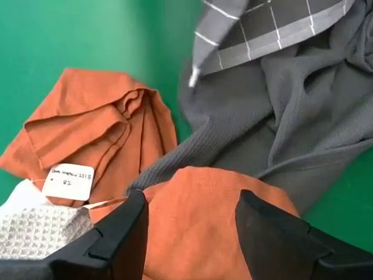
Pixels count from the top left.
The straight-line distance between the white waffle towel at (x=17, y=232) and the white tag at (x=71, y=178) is 70 mm.
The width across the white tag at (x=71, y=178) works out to 50 mm.
